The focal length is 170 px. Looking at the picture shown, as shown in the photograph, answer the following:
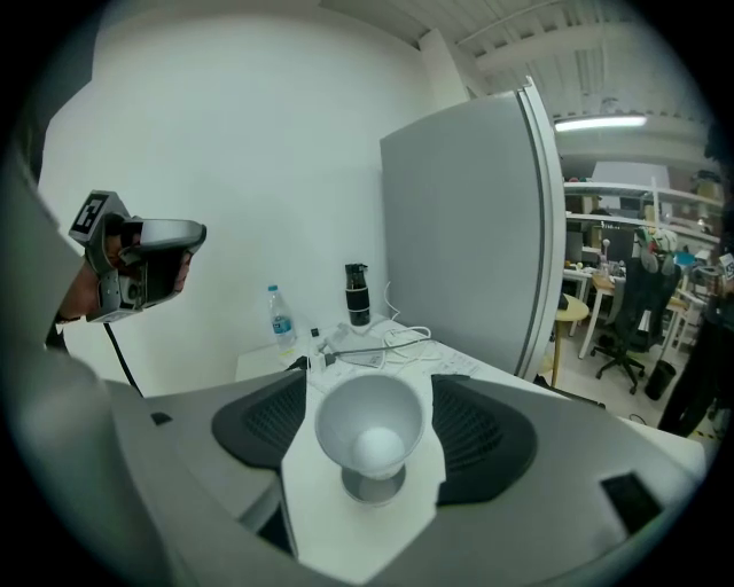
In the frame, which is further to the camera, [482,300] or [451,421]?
[482,300]

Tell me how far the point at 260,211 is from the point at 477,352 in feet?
2.770

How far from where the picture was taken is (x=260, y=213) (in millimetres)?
493

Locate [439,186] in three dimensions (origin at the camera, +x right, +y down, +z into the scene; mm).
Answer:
(215, -313, 450)

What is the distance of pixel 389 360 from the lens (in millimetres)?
469

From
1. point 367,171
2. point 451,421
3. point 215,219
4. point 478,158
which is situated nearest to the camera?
point 451,421

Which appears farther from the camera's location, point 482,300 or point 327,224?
point 327,224

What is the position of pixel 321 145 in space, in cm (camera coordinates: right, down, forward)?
(-18.1, -56.9, 54.5)

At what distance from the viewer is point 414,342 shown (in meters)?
0.514

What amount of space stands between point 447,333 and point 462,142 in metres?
0.590

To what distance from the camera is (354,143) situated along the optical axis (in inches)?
24.08

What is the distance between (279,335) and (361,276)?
0.373 meters

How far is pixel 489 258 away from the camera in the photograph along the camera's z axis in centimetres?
40.8

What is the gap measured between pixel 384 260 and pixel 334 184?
0.391 meters

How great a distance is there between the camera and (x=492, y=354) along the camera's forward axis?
0.446 metres

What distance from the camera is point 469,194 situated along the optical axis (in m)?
0.397

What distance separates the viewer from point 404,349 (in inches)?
19.97

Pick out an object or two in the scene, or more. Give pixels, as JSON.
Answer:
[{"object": "cup", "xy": [369, 428]}]
